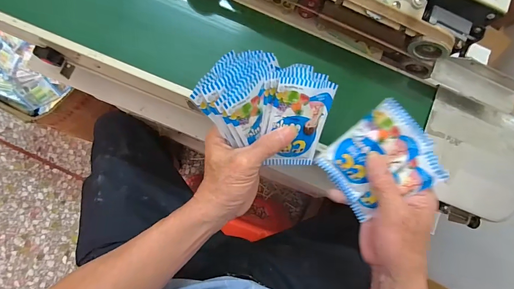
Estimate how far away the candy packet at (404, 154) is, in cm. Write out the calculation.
Endpoints: (347, 202), (431, 139)
Real size ≈ 11.3 cm
Size in pixels = sqrt((431 - 347)^2 + (202 - 139)^2) = 105 px
Focal length ≈ 300 px
Depth = focal length * real size / size in pixels = 300 * 11.3 / 105 = 32.3 cm
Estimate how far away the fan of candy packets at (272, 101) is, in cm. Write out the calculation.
Endpoints: (196, 83), (323, 127)
Real size ≈ 14.2 cm
Size in pixels = sqrt((323 - 196)^2 + (127 - 83)^2) = 134 px
Depth = focal length * real size / size in pixels = 300 * 14.2 / 134 = 31.8 cm
